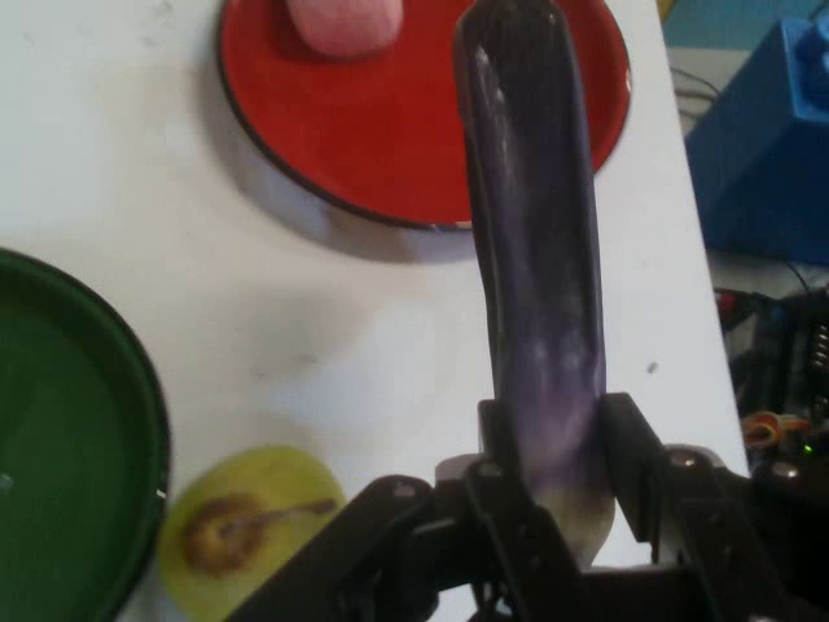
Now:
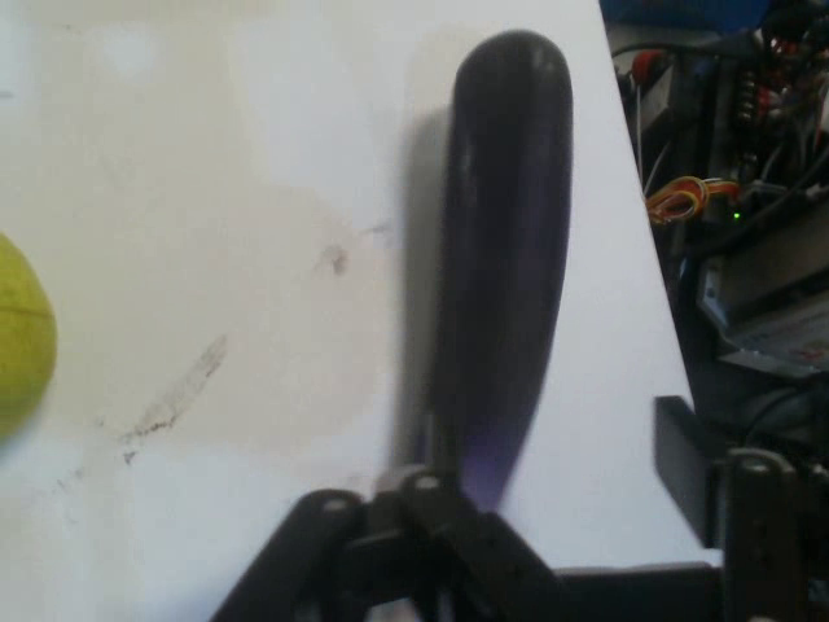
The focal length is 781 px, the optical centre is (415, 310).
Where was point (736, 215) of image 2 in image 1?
[807, 448]
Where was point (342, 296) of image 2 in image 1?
hidden
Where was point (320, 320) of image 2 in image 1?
hidden
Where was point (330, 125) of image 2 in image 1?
hidden
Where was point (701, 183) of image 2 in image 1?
[778, 418]
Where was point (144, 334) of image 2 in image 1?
hidden
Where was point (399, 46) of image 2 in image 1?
hidden
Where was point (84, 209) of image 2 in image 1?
[361, 438]
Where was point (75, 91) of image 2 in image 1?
[360, 355]
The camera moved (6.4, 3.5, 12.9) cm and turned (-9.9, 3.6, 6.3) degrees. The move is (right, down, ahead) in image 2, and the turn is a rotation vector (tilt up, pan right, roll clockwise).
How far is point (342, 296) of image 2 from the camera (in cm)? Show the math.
Match in image 1: hidden, so can't triangulate
Depth ~ 28.0 cm
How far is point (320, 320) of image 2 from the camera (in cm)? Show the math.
Match in image 1: hidden, so can't triangulate
Depth ~ 27.6 cm
